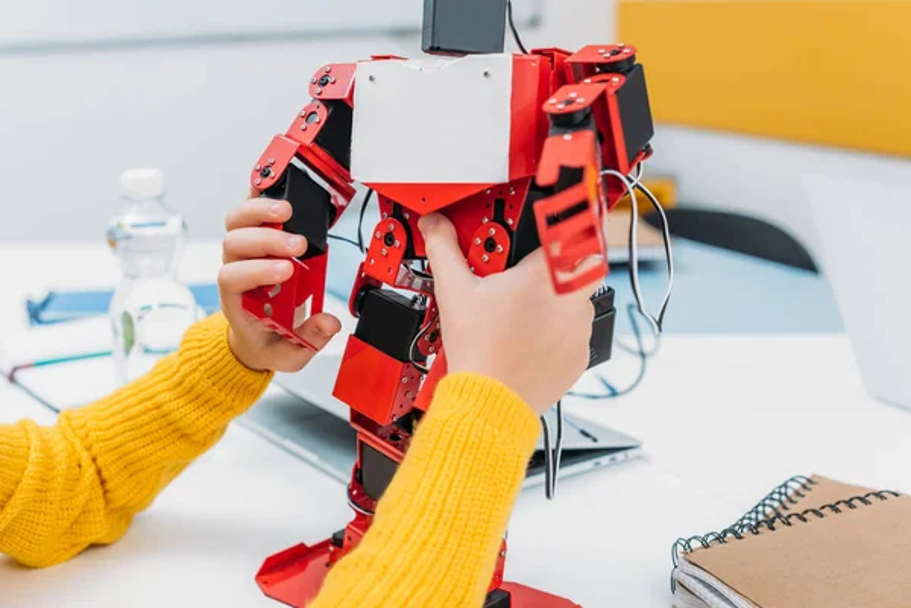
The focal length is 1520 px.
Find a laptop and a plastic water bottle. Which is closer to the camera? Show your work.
Laptop: at (336, 440), depth: about 119.6 cm
Plastic water bottle: at (148, 277), depth: about 146.3 cm
Compare the depths: 119.6 < 146.3
Closer: laptop
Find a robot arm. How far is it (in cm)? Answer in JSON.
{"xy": [310, 195], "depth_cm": 98.7}
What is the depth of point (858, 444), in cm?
120.3
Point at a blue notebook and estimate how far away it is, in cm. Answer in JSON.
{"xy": [99, 304], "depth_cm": 152.7}
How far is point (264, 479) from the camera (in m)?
1.141
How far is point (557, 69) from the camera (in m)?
0.918
